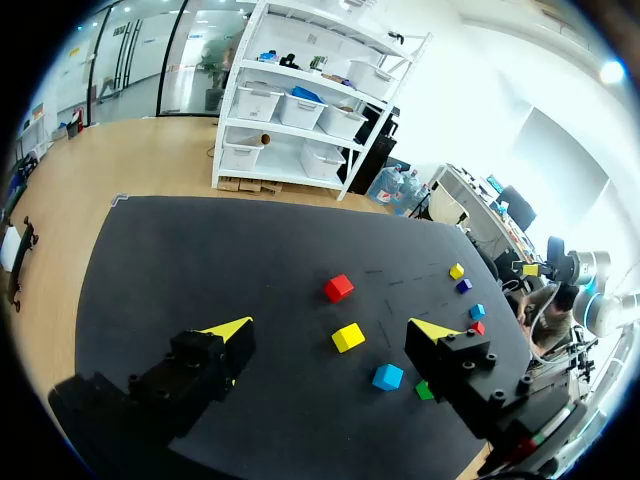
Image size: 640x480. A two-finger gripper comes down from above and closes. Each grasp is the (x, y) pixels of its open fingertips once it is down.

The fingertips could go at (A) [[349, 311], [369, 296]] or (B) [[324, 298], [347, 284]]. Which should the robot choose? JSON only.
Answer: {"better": "B", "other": "misses"}

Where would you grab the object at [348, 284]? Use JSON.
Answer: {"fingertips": [[322, 275], [353, 305]]}

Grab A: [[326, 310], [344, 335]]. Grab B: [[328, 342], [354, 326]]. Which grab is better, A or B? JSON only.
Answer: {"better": "B", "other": "finger_hits_object"}

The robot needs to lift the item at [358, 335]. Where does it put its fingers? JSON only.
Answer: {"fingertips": [[336, 317], [355, 363]]}

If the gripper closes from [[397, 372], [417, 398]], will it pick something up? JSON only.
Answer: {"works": false, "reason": "finger_hits_object"}

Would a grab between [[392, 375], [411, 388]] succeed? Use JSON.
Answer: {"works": false, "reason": "finger_hits_object"}

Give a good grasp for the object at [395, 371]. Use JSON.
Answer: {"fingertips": [[369, 397], [395, 362]]}

